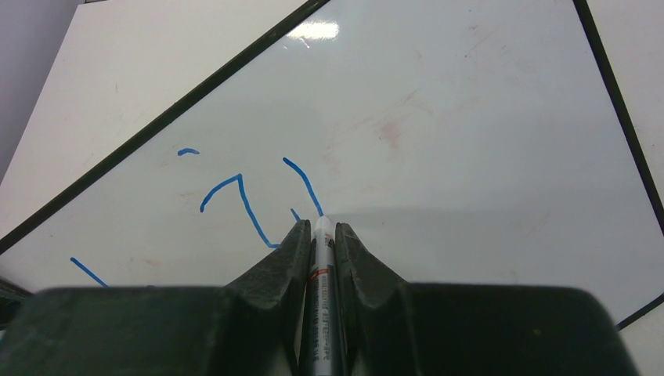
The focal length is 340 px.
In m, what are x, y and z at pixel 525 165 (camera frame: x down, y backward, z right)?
(-0.012, -0.191, 0.111)

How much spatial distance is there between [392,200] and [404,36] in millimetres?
83

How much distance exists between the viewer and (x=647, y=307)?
247 mm

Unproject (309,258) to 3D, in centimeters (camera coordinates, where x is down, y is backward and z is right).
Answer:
(2.4, -11.4, -0.7)

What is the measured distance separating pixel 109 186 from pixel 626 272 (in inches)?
12.78

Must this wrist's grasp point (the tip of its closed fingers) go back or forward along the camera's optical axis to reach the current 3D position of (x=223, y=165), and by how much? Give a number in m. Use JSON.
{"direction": "forward", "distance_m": 0.022}

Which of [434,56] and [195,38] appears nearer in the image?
[434,56]

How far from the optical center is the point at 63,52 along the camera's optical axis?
63.1 cm

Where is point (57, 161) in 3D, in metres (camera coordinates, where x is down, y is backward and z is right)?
(-0.041, -0.539, -0.437)

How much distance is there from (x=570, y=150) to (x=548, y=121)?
2.4cm

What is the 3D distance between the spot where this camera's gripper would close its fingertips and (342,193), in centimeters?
3.9

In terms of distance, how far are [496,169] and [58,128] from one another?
673mm

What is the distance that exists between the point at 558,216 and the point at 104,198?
256 mm

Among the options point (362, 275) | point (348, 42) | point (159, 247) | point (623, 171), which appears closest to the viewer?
point (362, 275)

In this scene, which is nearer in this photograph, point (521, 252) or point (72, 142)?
point (521, 252)

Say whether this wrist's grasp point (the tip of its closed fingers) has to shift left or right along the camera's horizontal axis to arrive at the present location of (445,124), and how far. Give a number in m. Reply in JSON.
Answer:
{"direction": "right", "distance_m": 0.064}

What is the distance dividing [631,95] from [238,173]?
35.4cm

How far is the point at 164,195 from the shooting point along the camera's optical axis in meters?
0.172

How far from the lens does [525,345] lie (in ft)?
0.098

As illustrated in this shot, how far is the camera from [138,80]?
536 mm

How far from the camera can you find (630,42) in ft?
1.044

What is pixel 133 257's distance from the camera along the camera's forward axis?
0.179m

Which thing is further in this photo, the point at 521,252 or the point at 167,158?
the point at 521,252

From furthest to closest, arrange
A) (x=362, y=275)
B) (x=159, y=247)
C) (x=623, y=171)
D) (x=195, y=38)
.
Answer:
(x=195, y=38)
(x=623, y=171)
(x=159, y=247)
(x=362, y=275)

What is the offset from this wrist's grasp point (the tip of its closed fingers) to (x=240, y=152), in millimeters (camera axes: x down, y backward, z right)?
(-36, -21, -41)

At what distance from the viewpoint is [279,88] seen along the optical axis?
0.535 ft

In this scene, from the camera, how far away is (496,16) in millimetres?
162
